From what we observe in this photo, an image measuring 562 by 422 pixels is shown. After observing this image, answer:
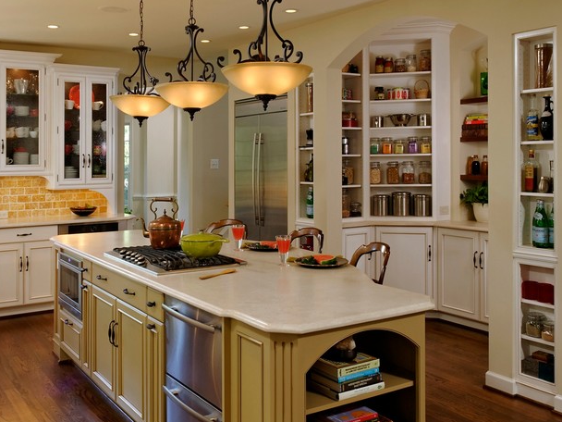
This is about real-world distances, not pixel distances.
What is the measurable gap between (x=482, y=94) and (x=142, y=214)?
15.3 feet

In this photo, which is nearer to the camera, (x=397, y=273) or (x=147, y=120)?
(x=397, y=273)

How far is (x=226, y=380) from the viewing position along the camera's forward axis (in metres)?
2.37

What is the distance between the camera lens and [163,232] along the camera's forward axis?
144 inches

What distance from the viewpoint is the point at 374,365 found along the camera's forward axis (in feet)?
7.92

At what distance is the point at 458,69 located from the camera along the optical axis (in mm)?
5714

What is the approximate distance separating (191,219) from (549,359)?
4507mm

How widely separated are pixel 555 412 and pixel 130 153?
5.99 m

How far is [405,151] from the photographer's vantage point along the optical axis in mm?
5799

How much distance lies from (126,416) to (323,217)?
254 centimetres

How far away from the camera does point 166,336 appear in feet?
9.18

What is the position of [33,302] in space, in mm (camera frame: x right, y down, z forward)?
(-2412, 887, 5762)

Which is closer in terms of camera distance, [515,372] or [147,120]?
[515,372]

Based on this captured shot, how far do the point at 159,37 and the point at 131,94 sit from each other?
2.00 metres

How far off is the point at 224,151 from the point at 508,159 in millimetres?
4200

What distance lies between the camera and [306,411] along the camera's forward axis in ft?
7.24

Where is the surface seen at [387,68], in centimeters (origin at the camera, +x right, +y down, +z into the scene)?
(101, -136, 580)

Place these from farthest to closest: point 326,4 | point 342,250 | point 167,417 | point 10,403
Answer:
point 342,250 > point 326,4 > point 10,403 > point 167,417

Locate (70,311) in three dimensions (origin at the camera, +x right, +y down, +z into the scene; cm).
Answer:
(-146, 70, 412)

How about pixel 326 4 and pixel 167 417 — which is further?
pixel 326 4

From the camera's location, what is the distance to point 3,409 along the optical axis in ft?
11.5

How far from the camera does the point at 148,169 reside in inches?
324

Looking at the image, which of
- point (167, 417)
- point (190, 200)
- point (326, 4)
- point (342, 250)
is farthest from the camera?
point (190, 200)
